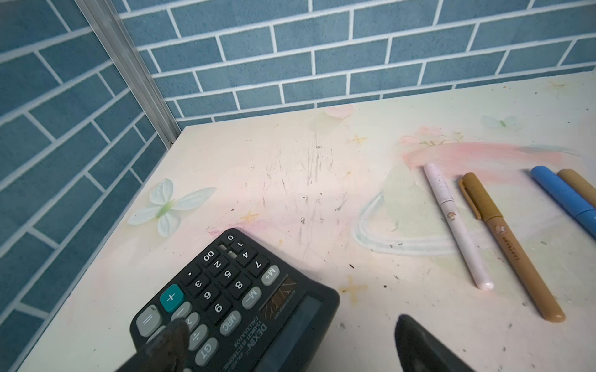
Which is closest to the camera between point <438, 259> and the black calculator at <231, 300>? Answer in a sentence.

Between point <438, 259> and the black calculator at <231, 300>, the one that comes first in depth is the black calculator at <231, 300>.

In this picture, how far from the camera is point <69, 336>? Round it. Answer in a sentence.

From where the picture was taken, point <69, 336> is about 7 inches away.

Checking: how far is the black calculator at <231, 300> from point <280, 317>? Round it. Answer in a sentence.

The real-world distance between the black calculator at <231, 300> and point <280, 317> is approximately 2 inches.

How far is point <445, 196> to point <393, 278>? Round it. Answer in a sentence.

Between point <445, 196> and point <393, 278>, the distance is 4 inches.

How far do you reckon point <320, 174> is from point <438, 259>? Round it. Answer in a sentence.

The distance of point <320, 174> from point <438, 259> is about 6 inches.

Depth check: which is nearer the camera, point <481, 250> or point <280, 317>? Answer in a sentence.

When point <481, 250> and point <280, 317> are compared by distance to the camera, the closer is point <280, 317>.

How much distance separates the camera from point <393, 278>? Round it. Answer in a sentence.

The camera sees point <393, 278> at a depth of 7 inches.

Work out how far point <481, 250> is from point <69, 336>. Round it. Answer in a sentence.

The estimated distance from point <69, 336> to point <481, 250> is 15 inches.

